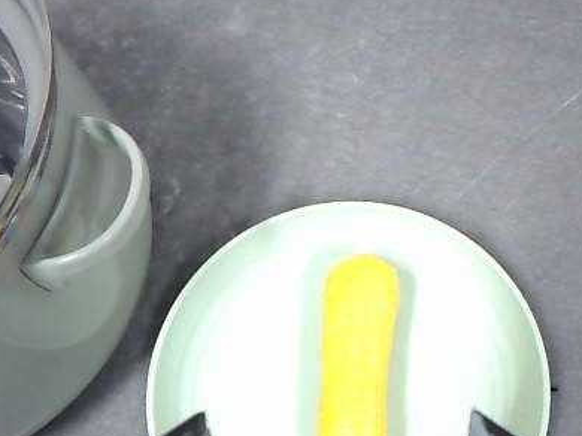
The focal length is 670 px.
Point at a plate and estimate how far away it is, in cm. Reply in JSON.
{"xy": [209, 348], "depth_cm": 36.2}
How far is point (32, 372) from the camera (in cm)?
29.6
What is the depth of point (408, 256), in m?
0.370
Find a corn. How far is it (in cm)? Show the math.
Position in the image: (355, 390)
Endpoints: (319, 388), (388, 393)
Apparent span = √((388 − 319)² + (393 − 388)²) = 69 px
Physical span ≈ 3.3 cm
Depth = focal length × physical span / apparent span = 670 × 3.3 / 69 = 32.0 cm
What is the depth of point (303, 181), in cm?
40.5
